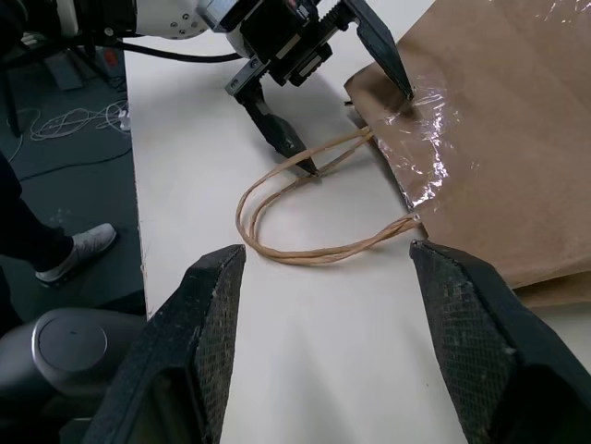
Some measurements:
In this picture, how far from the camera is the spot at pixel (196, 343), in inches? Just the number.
2.4
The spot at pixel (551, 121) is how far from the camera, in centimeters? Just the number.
17.6
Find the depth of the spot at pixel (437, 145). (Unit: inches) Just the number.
8.1
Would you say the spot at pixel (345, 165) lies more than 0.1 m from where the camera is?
yes
